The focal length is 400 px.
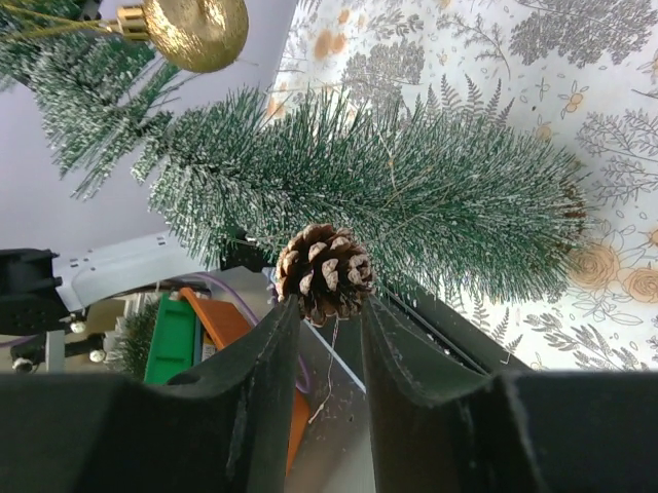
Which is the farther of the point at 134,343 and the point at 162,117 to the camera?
the point at 134,343

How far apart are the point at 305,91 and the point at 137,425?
68.3 cm

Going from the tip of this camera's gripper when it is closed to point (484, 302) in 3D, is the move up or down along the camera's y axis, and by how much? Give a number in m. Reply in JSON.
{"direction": "down", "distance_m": 0.033}

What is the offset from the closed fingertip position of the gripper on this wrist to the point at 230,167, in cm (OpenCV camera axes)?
(-4.8, -6.0, 4.8)

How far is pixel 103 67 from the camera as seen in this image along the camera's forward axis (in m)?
0.177

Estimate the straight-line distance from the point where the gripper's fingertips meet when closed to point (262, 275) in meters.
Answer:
0.614

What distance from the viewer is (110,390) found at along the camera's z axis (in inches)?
1.30

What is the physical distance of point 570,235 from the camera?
347 millimetres

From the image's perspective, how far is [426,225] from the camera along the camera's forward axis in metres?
0.245

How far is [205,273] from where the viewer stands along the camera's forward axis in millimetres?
924

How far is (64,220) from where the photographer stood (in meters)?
0.742

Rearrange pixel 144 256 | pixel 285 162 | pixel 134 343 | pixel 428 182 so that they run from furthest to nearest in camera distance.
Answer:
pixel 134 343
pixel 144 256
pixel 428 182
pixel 285 162

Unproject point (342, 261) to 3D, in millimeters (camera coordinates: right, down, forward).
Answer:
(4, 4, 147)

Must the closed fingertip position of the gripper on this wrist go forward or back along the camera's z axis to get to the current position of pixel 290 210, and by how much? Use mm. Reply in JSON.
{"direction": "forward", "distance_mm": 63}

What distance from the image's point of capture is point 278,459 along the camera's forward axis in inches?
3.73

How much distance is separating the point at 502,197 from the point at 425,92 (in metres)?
0.271

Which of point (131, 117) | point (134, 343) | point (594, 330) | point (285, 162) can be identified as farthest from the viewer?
point (134, 343)

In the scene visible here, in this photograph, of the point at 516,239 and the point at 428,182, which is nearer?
the point at 428,182

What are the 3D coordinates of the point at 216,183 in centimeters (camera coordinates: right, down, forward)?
(-5.7, -3.3, 19.7)

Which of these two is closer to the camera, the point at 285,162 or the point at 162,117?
the point at 162,117

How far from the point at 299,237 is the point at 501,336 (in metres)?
0.315

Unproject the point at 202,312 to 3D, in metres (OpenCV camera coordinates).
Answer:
(-0.225, 0.106, 0.690)

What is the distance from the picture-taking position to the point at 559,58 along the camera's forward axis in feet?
1.185

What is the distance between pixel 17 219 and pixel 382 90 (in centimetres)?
66.1

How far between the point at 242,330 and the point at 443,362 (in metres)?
0.661

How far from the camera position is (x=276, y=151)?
208mm

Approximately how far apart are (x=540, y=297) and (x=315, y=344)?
13.61 inches
